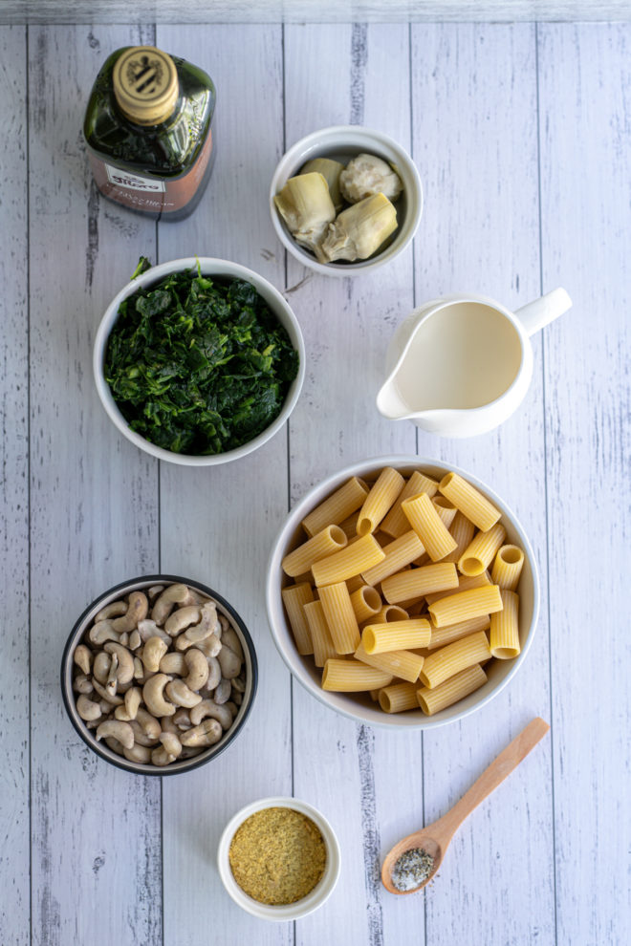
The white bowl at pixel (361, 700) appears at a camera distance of 82.2 centimeters.
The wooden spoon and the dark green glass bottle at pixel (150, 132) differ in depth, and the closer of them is the dark green glass bottle.
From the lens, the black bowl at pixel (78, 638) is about 81.8 centimeters away.
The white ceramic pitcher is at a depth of 83.5 centimeters.
